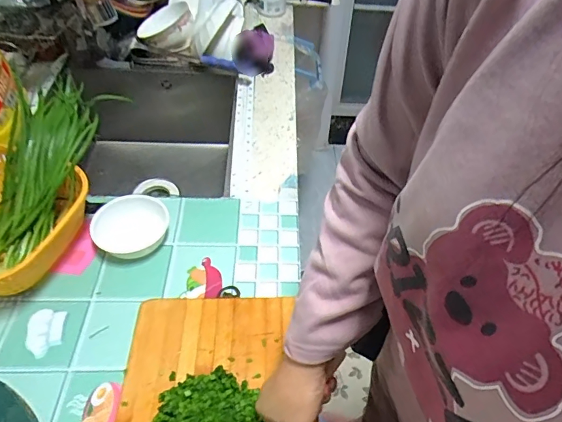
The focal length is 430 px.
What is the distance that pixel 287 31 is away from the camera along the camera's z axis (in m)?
1.12

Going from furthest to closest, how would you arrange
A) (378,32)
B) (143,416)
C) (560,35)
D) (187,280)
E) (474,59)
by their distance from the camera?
(378,32), (187,280), (143,416), (474,59), (560,35)

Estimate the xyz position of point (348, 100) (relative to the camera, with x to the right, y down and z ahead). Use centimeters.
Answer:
(33.5, -54.4, 211.6)

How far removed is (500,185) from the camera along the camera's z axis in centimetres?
20.3

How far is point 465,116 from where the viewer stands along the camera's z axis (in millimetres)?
221

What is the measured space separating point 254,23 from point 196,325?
835mm

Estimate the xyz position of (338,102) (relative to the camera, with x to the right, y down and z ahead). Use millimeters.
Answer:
(270, -508, 2013)

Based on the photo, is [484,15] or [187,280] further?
[187,280]

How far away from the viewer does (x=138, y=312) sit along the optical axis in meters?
0.62

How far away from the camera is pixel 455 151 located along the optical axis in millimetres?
227

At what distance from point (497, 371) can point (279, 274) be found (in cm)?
48.9

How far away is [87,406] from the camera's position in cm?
55.3

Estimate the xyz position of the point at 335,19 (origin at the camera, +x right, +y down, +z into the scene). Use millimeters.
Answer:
(200, -694, 1562)

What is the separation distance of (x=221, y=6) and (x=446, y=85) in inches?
30.73

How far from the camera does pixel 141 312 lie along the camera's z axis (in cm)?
61.8

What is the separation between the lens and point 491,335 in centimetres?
22.0

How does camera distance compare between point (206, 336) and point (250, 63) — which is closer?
point (206, 336)

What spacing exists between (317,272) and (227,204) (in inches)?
14.54

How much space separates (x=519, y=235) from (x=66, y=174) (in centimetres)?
64.6

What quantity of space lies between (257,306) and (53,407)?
0.902 feet

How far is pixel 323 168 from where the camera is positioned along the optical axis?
201.9 centimetres

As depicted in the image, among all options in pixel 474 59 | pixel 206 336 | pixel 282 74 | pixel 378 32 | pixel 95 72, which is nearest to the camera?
pixel 474 59

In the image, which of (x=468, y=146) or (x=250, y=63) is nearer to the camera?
(x=468, y=146)
